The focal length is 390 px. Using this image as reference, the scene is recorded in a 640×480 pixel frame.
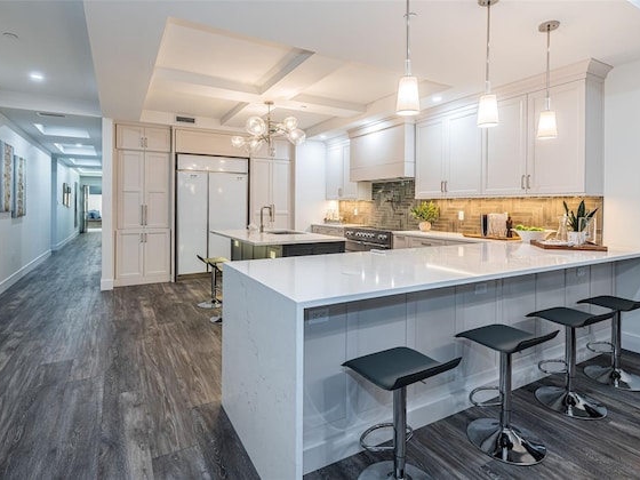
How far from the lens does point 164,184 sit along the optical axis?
20.3ft

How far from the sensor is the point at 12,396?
2.49 meters

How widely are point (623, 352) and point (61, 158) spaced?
12296 millimetres

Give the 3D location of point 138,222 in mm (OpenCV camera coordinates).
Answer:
(-2831, -276, 6040)

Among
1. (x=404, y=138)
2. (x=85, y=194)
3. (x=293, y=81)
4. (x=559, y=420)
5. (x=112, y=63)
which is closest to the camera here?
(x=559, y=420)

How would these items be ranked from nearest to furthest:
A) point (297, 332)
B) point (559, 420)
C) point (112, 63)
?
point (297, 332), point (559, 420), point (112, 63)

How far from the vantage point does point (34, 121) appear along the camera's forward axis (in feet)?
18.7

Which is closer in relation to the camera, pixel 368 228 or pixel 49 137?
pixel 368 228

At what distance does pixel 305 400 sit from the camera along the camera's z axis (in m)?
1.81

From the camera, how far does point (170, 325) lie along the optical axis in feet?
13.2

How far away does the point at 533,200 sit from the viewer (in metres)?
4.07

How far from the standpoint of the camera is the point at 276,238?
4.15m

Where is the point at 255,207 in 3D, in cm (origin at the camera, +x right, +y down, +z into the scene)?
(-115, -58, 689)

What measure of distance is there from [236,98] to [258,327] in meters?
3.69

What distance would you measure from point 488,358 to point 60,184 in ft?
38.8

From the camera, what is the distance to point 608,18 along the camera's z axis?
2.55 m

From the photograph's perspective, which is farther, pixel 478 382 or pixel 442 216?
pixel 442 216

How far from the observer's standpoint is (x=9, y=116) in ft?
17.5

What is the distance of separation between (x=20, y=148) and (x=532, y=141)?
24.5 ft

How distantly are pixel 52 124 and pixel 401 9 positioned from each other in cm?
581

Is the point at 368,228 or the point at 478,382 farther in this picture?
the point at 368,228

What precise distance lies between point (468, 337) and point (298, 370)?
1.04 m

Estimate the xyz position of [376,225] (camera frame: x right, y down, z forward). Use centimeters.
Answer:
(94, -24, 638)
